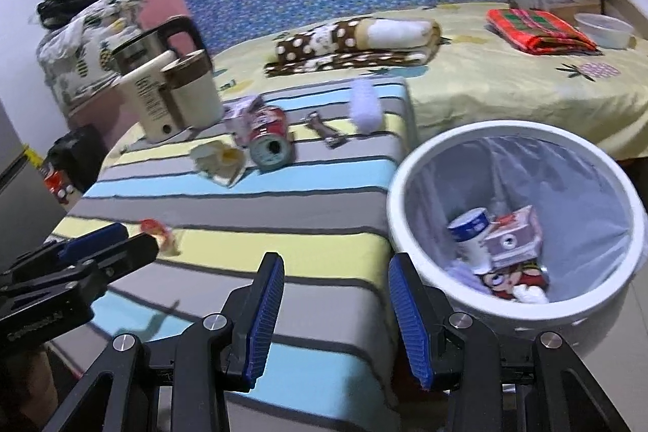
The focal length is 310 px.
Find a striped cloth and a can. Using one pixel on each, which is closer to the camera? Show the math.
Striped cloth: at (316, 429), depth ≈ 14.1 cm
Can: at (268, 146), depth ≈ 35.5 cm
Depths: 14.1 < 35.5
Answer: striped cloth
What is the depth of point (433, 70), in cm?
68.3
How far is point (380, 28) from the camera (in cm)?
74.2
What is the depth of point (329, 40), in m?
0.82
